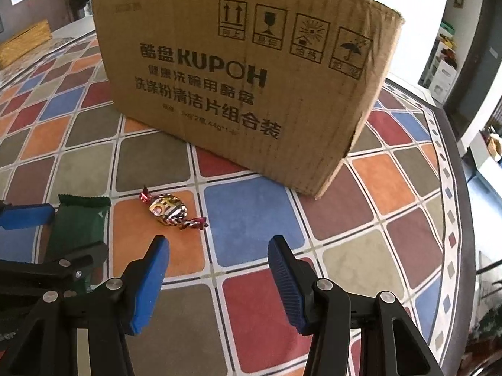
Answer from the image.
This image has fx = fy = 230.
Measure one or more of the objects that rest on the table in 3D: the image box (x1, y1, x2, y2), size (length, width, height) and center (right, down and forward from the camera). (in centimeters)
1. wrapped candy: [139, 187, 208, 230], [5.9, 1.9, 1.8], [-6.0, 1.7, 15.4] cm

